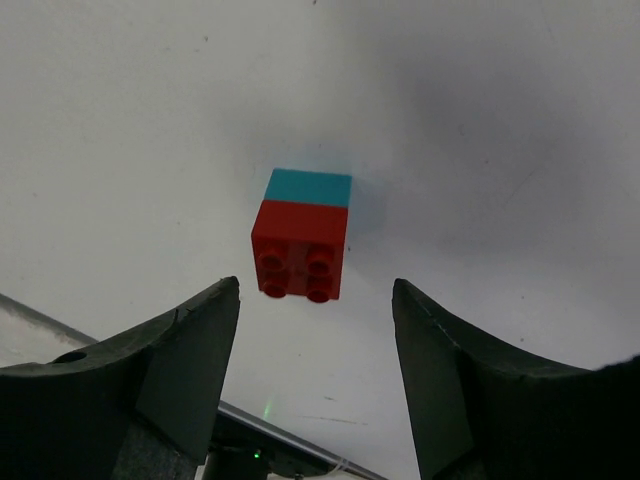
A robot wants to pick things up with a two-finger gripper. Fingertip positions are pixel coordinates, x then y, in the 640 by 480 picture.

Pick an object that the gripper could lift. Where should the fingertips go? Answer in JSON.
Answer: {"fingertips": [[242, 216], [375, 228]]}

